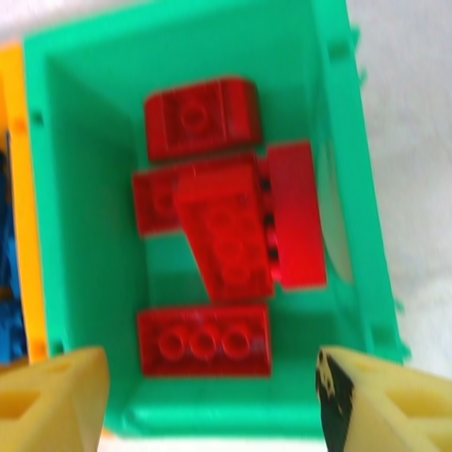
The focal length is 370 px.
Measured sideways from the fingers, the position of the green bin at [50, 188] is six centimetres to the left.
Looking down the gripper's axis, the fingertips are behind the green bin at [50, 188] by six centimetres.
